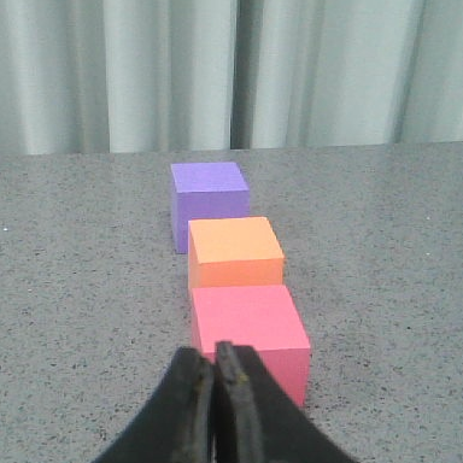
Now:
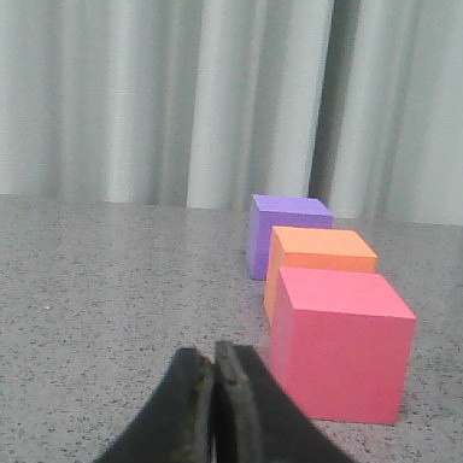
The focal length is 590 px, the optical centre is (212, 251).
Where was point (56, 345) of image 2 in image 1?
out of view
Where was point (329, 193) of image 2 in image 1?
[253, 117]
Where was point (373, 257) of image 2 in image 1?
[281, 255]
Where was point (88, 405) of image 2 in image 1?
[29, 447]
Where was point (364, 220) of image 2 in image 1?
[287, 148]
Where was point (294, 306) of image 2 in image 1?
[204, 350]
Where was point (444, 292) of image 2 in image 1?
[355, 245]
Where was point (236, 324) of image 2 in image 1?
[162, 320]
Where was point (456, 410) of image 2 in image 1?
[352, 398]
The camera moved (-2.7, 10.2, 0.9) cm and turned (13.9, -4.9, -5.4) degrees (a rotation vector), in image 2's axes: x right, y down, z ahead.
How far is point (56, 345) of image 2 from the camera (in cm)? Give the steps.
In image 1: out of view, so can't triangulate
Depth ≈ 35.8 cm
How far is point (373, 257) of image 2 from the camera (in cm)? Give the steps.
In image 1: (281, 255)
Lens distortion: small
Corrected for the turn = (281, 255) rotated by (-13.9, 4.9, 5.4) degrees = (328, 412)
Disparity in y = 412 - 257 = 155 px
Pixels from centre = 412 - 251 = 161 px
Depth = (focal length × move down - pixels from centre × move ahead) / disparity = (590 × 10.2 - 161 × 0.9) / 155 = (6018 - 144.9) / 155 = 5873.1 / 155 = 37.9 cm
